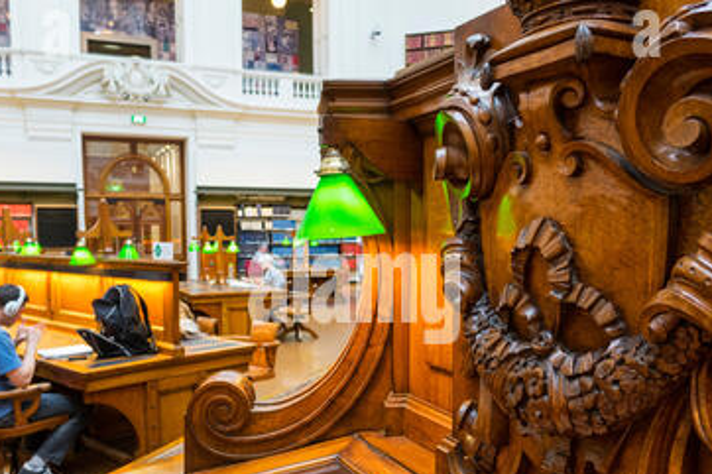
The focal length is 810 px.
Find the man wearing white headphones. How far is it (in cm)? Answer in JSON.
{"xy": [16, 374], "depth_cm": 462.1}
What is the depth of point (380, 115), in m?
2.417
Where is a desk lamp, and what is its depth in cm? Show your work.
Position in the image: (339, 205)
Endpoints: (329, 148), (343, 237)
Apparent size = sqrt((343 - 329)**2 + (237 - 148)**2) = 90 px
Actual size ~ 26.8 cm
Depth = focal length * actual size / apparent size = 810 * 26.8 / 90 = 241.2 cm
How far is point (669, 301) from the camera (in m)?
1.615
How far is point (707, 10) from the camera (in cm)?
156.6
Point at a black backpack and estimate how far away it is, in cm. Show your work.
Position in the image: (122, 325)
Endpoints: (117, 286), (126, 355)
Apparent size = sqrt((126 - 117)**2 + (355 - 286)**2) = 70 px
Actual size ~ 42.6 cm
Depth = focal length * actual size / apparent size = 810 * 42.6 / 70 = 492.9 cm
